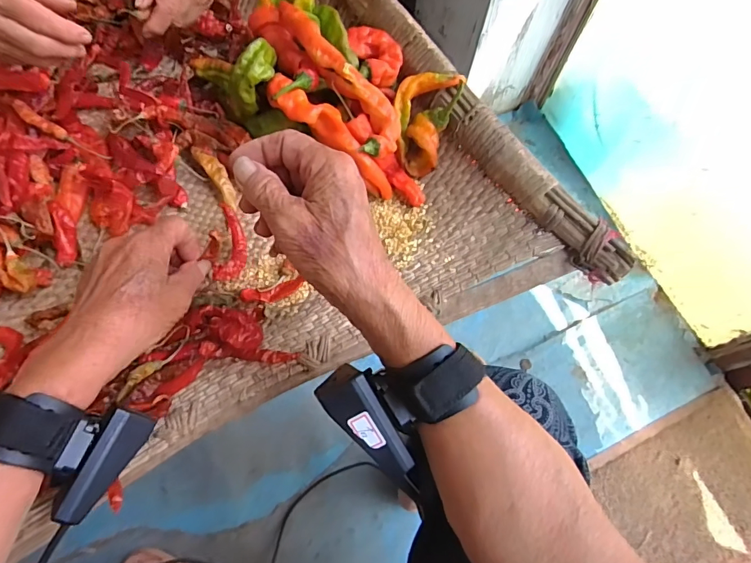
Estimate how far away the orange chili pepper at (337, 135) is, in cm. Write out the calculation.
Opposite edges: (269, 81), (392, 191)
Actual size ≈ 15.7 cm
Size in pixels = √((392 − 269)² + (191 − 81)²) = 165 px
Focal length ≈ 440 px
Distance = focal length × actual size ÷ size in pixels = 440 × 15.7 ÷ 165 = 41.9 cm
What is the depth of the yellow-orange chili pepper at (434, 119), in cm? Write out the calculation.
Opposite edges: (452, 73), (415, 178)
Actual size ≈ 11.0 cm
Size in pixels = √((452 − 415)² + (178 − 73)²) = 111 px
Distance = focal length × actual size ÷ size in pixels = 440 × 11.0 ÷ 111 = 43.6 cm
